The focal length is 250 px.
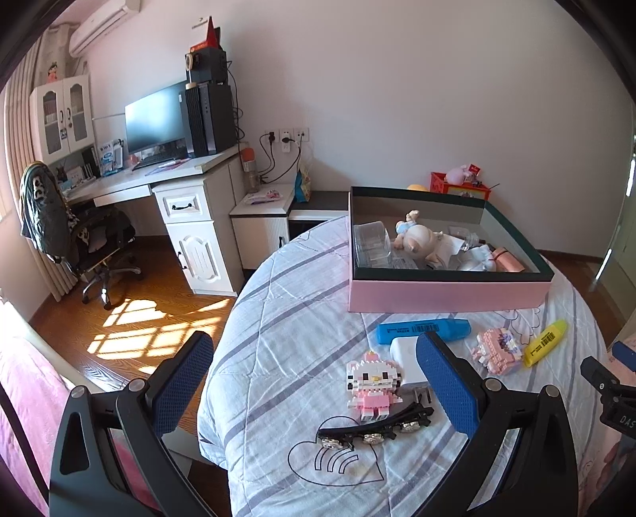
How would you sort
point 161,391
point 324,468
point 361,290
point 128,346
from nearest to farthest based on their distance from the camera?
point 161,391 < point 324,468 < point 361,290 < point 128,346

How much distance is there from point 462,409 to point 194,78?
138.1 cm

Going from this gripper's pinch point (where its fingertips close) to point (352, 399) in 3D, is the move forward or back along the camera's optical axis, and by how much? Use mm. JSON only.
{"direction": "forward", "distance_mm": 36}

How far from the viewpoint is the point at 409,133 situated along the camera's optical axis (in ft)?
3.90

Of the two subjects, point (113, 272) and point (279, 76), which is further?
point (113, 272)

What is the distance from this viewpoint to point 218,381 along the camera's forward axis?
0.646 ft

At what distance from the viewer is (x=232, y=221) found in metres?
1.19

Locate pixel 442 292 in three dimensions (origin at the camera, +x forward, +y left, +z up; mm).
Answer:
(234, -138, -32)

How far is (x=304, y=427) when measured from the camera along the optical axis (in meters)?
0.16

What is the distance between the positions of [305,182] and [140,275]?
1.36 metres

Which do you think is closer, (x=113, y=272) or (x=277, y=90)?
(x=277, y=90)

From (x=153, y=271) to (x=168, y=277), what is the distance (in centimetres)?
20.1

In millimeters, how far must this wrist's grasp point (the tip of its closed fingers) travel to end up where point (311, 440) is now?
102

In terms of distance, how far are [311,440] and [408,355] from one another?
0.353ft

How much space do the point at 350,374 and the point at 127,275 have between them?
6.424ft

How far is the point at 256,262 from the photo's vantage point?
1347 millimetres

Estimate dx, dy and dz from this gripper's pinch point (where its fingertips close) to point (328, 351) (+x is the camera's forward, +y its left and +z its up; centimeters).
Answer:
(8.9, -1.5, -4.9)

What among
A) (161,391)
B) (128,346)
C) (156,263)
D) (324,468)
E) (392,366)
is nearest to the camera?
(161,391)

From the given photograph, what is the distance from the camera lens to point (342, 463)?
0.13 meters

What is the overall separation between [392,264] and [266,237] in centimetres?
104.4

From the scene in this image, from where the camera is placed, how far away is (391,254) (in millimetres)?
230

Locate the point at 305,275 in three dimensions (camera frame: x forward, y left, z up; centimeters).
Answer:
(31.1, 0.9, -1.7)

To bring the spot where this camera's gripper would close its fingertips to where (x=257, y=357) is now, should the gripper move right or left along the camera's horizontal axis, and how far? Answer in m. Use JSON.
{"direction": "left", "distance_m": 0.052}

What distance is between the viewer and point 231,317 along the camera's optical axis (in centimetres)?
26.6

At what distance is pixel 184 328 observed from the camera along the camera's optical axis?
1.12 meters

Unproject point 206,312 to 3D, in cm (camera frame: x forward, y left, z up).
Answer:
(121.8, 57.3, -27.4)
